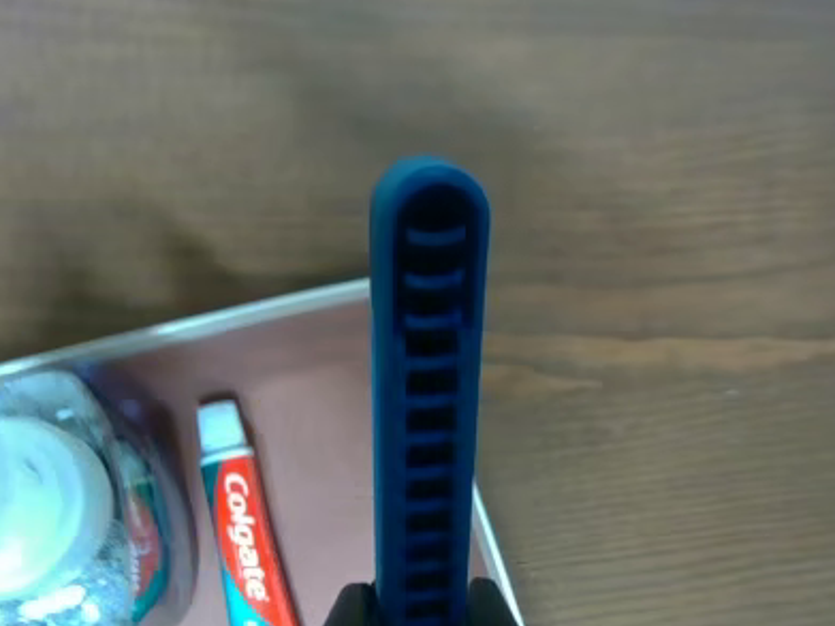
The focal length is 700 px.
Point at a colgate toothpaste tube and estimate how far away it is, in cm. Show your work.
Pixel: (261, 616)
Edge pixels: (223, 574), (280, 565)
Size in the image = √((280 - 223)² + (574 - 565)²) = 58 px
Physical size ≈ 2.1 cm
Depth = focal length · physical size / size in the image = 700 · 2.1 / 58 = 25.3 cm
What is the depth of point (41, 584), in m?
0.157
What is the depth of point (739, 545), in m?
0.303
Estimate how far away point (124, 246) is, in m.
0.309
